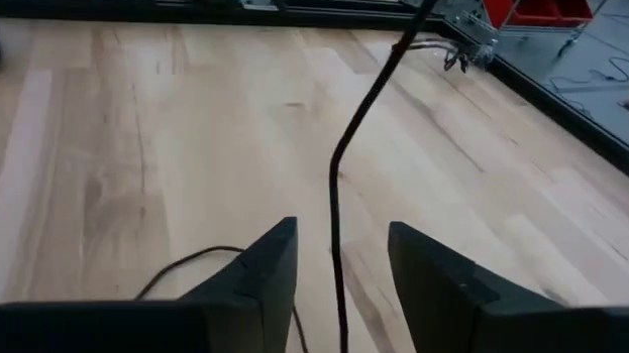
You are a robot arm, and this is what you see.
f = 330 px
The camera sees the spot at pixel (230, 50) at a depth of 35.8 cm.
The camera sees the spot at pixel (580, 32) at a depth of 308.0 cm.
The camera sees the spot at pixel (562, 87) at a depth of 258.0 cm.
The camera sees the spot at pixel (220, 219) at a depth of 20.8 cm.
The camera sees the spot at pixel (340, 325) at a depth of 17.7 cm.
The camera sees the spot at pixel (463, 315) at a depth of 6.3 cm.
